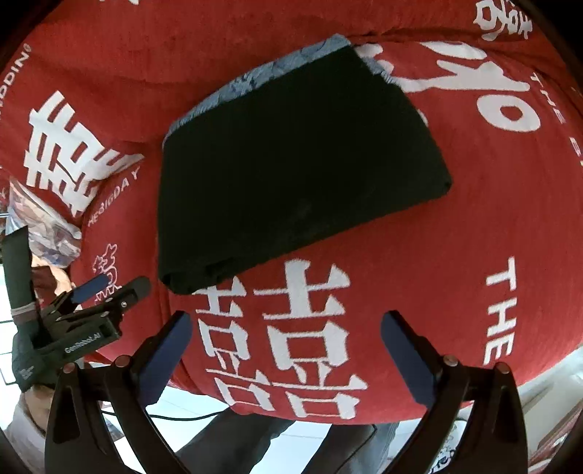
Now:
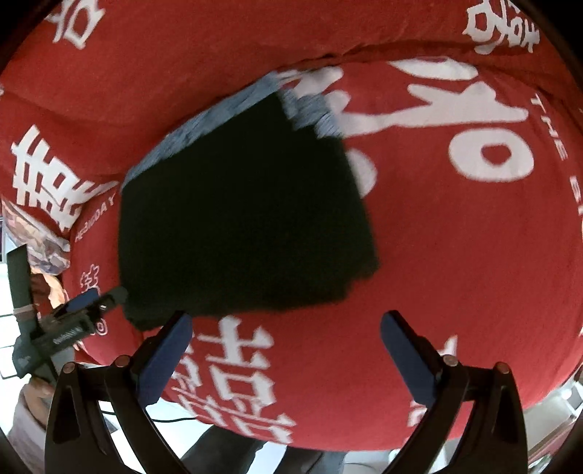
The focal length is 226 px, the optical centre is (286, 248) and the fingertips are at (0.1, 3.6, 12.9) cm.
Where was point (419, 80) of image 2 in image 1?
[444, 57]
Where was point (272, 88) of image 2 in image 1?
[343, 43]
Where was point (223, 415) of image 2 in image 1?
[272, 393]
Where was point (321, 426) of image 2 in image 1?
[392, 389]
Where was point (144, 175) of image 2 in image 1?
[200, 119]
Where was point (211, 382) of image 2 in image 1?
[264, 349]
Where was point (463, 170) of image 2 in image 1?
[490, 121]
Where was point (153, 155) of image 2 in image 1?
[212, 100]
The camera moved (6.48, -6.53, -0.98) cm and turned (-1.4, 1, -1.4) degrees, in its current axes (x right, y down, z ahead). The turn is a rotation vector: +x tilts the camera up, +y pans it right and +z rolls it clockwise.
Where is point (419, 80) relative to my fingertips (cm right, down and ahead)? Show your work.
In image 1: (444, 57)
Lens distortion: too large to triangulate
Depth by eye: about 15.7 cm
Right of the camera: about 14.2 cm
Down from the camera: about -18.0 cm
Offset = (right, down, depth) - fingertips = (14.2, -18.0, 15.7) - (0.1, 3.6, 12.9) = (14.1, -21.6, 2.8) cm
Would the fingertips close on that exact spot? no
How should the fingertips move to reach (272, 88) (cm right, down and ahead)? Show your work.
In image 1: (343, 43)
Lens distortion: too large to triangulate
Depth by eye: about 14.5 cm
Right of the camera: about -1.1 cm
Down from the camera: about -12.6 cm
Offset = (right, down, depth) - fingertips = (-1.1, -12.6, 14.5) - (0.1, 3.6, 12.9) = (-1.2, -16.2, 1.6) cm
Would the fingertips close on that exact spot? no
